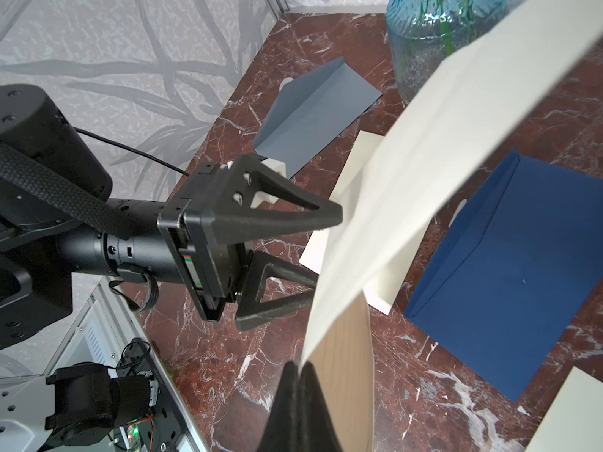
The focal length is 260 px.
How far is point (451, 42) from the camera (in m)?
0.28
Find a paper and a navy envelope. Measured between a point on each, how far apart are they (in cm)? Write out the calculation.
Paper: at (318, 103), depth ≈ 46.4 cm
Navy envelope: at (539, 233), depth ≈ 26.8 cm
Gap across the image ≈ 30.3 cm
Depth gap = 46.4 - 26.8 = 19.6 cm
Total distance = √(gap across the image² + depth gap²) = √(30.3² + 19.6²) = 36.1 cm
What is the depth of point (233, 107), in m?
0.59
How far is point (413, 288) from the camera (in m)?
0.31
